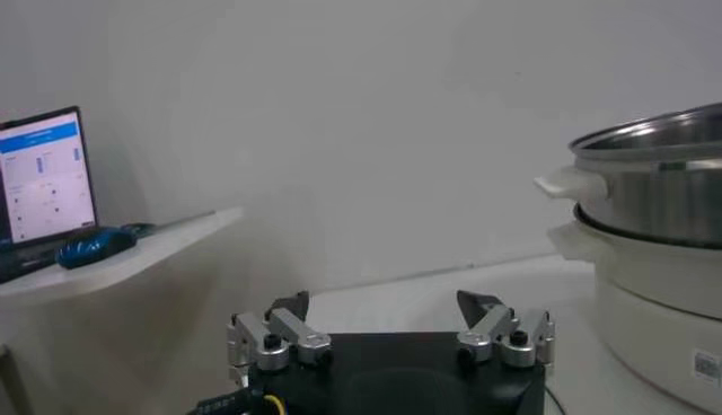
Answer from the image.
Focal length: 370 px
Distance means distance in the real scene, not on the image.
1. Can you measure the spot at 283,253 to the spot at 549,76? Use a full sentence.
The vector from the spot at 283,253 to the spot at 549,76 has a length of 577 mm.
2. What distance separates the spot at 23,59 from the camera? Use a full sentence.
The spot at 23,59 sits 783 mm from the camera.
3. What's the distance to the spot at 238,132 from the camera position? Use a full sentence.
Looking through the camera, the spot at 238,132 is about 724 mm away.
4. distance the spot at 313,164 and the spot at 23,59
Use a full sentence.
distance from the spot at 313,164 to the spot at 23,59 is roughly 670 mm
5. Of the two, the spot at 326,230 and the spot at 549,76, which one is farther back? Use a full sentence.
Of the spot at 326,230 and the spot at 549,76, the camera is farther from the spot at 326,230.
